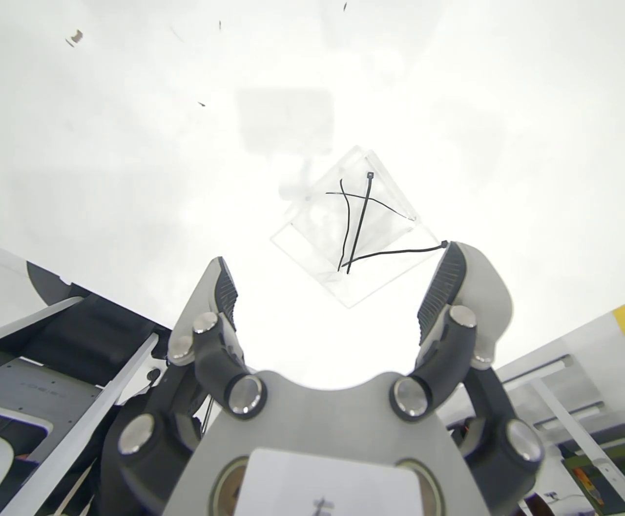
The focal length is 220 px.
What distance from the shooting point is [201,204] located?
0.19m

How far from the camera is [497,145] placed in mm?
169

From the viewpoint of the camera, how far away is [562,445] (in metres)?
1.74

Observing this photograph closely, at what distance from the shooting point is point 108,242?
0.20 meters

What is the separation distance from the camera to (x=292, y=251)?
213 mm

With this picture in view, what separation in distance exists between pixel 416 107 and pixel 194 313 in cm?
18.5

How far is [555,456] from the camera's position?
1.85 m

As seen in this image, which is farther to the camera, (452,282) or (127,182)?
(127,182)

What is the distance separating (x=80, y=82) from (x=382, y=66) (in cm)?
20.5

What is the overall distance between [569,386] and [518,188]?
2.22m

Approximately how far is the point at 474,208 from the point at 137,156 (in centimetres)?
28.2

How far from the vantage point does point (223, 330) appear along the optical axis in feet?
0.27

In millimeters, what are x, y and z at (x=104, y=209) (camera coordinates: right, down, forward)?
(-197, -28, 190)

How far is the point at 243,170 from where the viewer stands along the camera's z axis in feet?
0.58

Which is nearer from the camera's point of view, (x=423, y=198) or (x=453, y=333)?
(x=453, y=333)

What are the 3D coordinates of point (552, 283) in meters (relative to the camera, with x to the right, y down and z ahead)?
(0.237, 0.045, 0.234)

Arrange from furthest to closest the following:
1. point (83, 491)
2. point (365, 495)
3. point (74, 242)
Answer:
point (83, 491) → point (74, 242) → point (365, 495)
